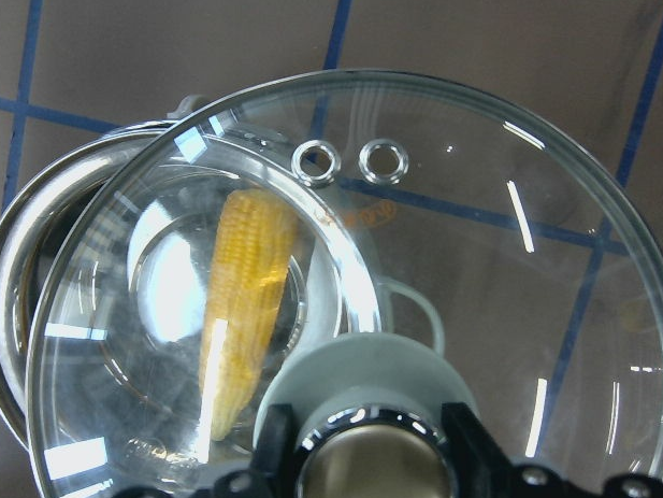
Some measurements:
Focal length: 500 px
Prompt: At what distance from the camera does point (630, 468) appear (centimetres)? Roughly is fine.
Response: 20 centimetres

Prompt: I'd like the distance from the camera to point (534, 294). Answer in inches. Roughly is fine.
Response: 15 inches

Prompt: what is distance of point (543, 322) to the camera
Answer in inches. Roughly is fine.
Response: 15 inches

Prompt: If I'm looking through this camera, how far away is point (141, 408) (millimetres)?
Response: 225 millimetres

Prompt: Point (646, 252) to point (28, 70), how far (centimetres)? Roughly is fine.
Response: 45 centimetres

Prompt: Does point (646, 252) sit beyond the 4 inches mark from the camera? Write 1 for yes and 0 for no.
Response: 1

